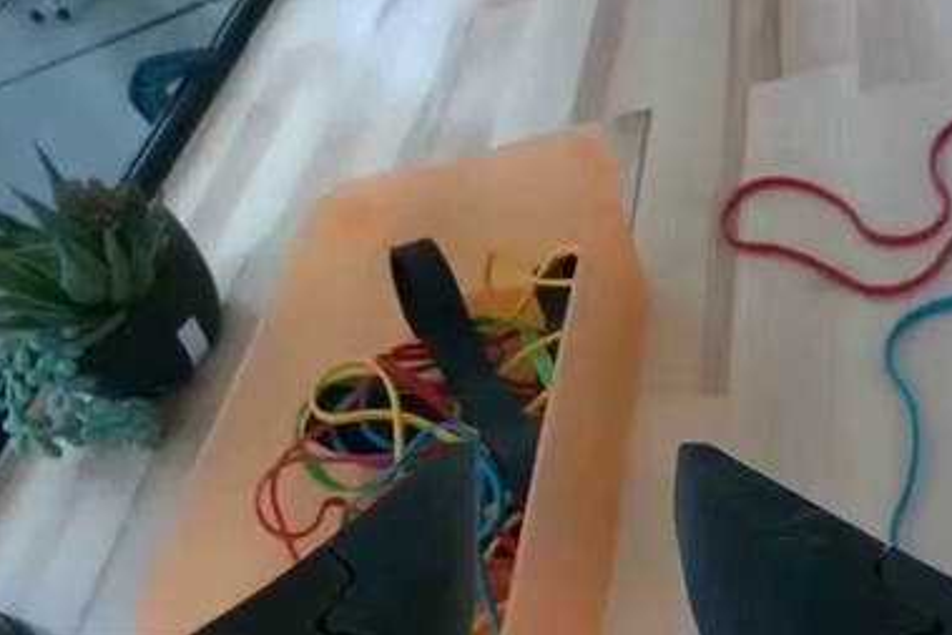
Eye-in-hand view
Could you tell me how far to the left or right the potted plant is from the fingers? Use inches. left 7.4 in
how far do the fingers have to go forward to get to the potted plant
Use inches. 9.1 in
In a straight line, how far is the orange bin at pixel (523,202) from the fingertips? Use inches. 8.2 in
